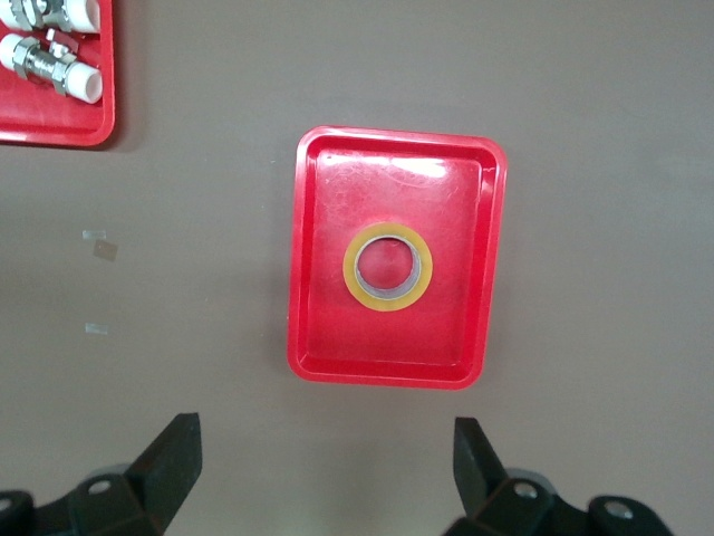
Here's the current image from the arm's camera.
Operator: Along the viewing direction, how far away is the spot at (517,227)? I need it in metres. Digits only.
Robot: 0.578
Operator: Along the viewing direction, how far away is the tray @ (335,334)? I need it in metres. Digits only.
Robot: 0.598
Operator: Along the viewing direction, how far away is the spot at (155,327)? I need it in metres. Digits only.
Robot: 0.595
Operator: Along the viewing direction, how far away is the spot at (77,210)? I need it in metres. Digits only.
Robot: 0.569
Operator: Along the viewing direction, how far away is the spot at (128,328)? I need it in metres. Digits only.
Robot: 0.595
